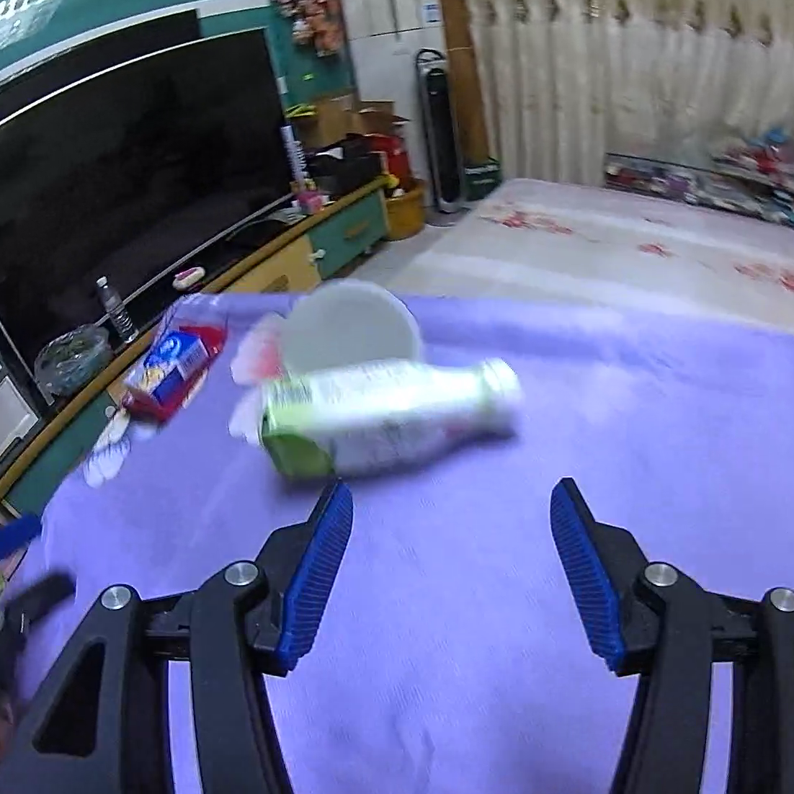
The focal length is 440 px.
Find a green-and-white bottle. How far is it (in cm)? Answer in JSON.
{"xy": [367, 416], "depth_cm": 23.6}
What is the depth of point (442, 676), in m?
0.171
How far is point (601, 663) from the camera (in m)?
0.164
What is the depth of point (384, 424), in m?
0.237
